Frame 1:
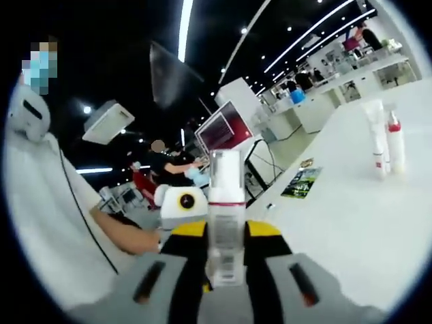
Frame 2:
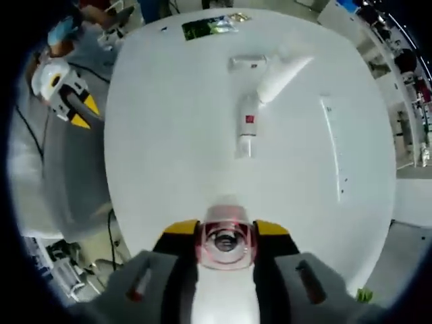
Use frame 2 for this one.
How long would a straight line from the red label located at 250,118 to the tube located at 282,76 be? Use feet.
0.3
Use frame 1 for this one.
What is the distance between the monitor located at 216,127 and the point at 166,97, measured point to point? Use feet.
1.3
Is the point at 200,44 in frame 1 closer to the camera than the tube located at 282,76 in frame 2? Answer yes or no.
no
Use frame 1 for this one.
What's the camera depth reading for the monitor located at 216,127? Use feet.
2.6
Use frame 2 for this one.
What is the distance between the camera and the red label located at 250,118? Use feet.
0.8
